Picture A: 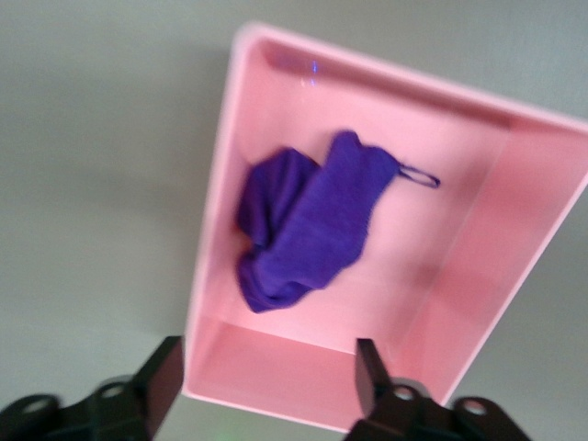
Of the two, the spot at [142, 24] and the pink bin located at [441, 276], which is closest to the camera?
The spot at [142, 24], I think.
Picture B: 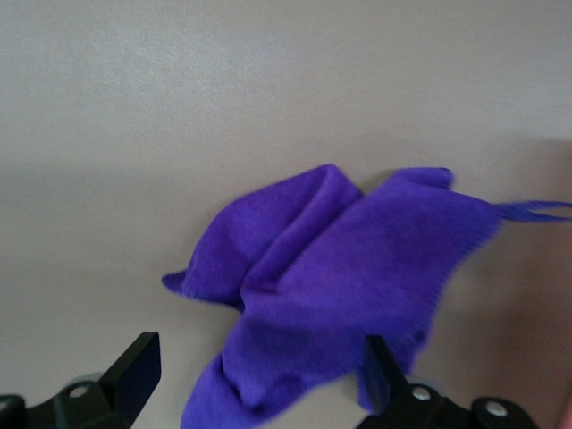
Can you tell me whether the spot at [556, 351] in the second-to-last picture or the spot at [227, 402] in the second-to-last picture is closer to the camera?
Pretty sure it's the spot at [227, 402] in the second-to-last picture.
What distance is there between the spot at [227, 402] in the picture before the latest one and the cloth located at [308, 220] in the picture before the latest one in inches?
My estimate is 7.5in.
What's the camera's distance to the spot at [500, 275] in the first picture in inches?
Roughly 11.2in.
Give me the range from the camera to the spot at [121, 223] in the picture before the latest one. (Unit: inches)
Close to 14.8in.
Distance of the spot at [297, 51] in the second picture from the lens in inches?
Approximately 7.9in.
